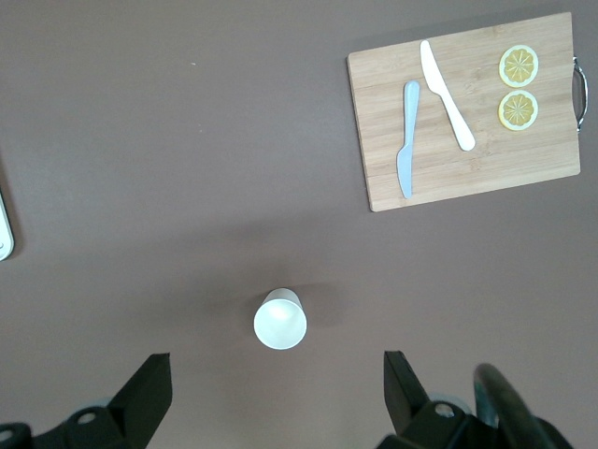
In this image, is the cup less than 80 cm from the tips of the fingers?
yep
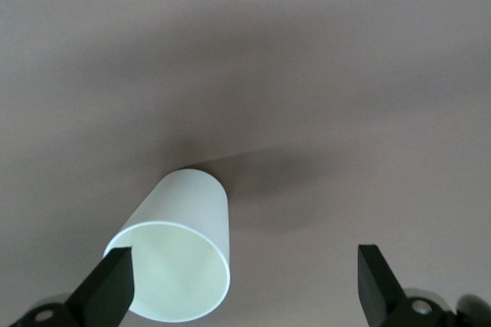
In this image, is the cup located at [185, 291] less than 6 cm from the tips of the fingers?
nope
